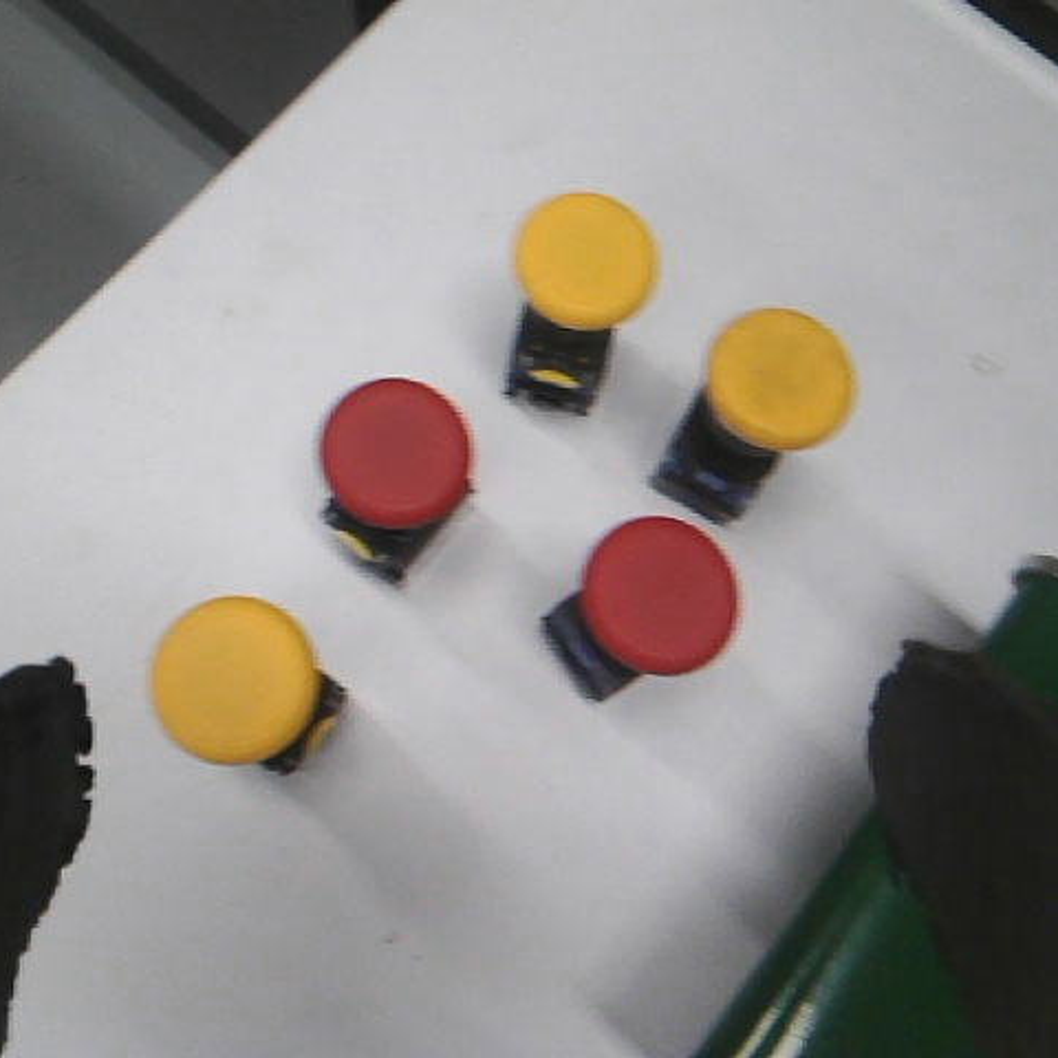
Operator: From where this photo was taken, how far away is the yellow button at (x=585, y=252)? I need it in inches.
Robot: 11.0
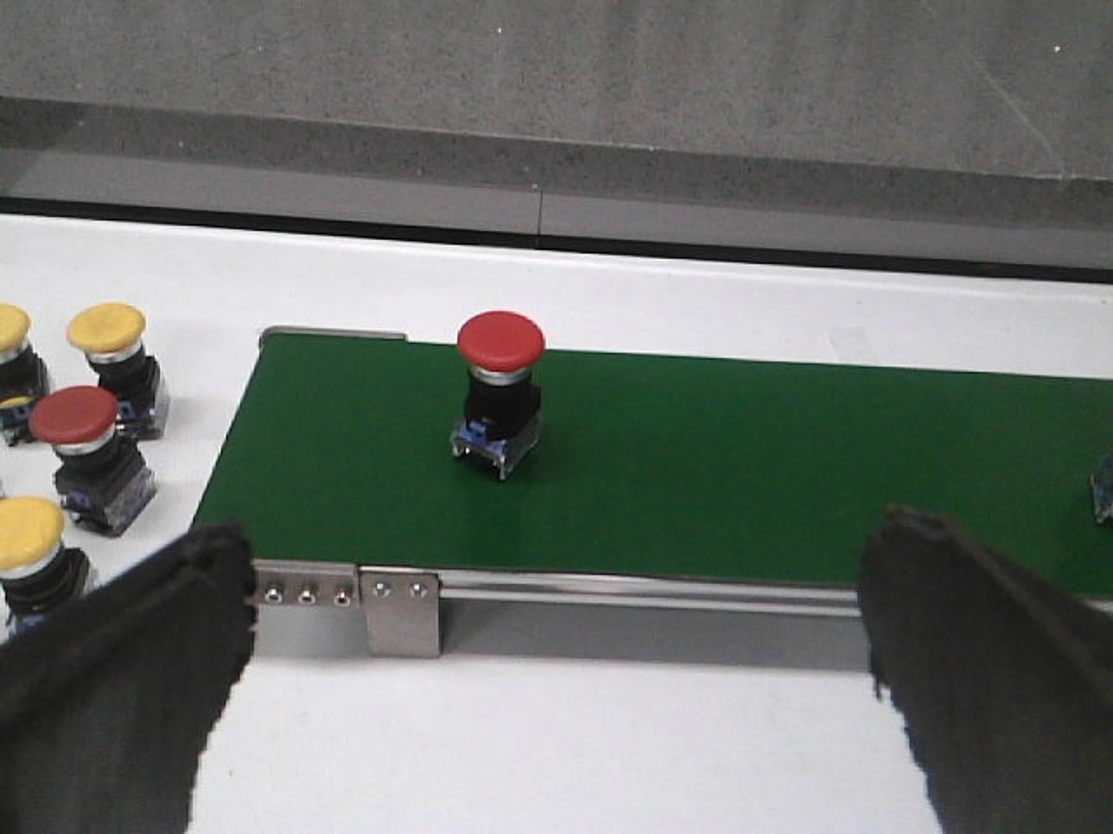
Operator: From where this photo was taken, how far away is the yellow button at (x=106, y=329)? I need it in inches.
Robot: 17.6
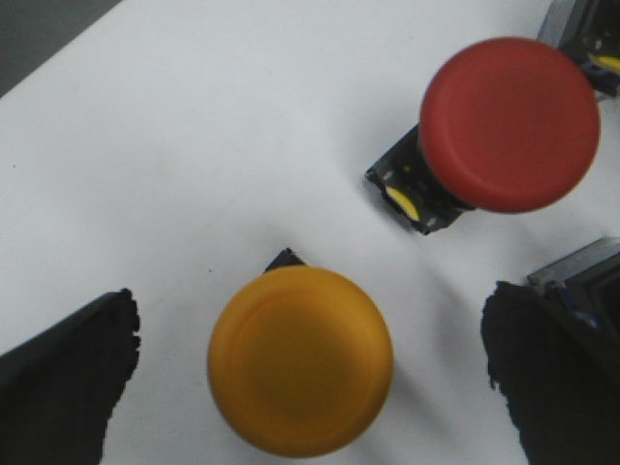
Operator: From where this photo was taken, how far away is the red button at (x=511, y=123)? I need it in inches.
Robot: 4.0
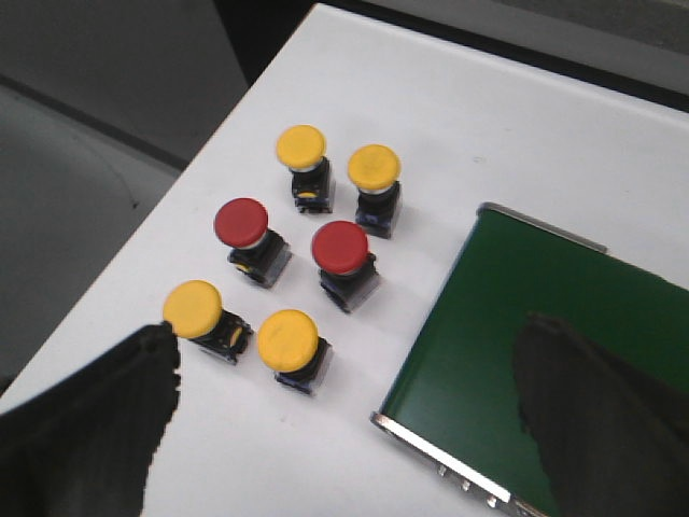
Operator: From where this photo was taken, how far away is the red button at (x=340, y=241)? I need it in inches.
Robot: 13.5
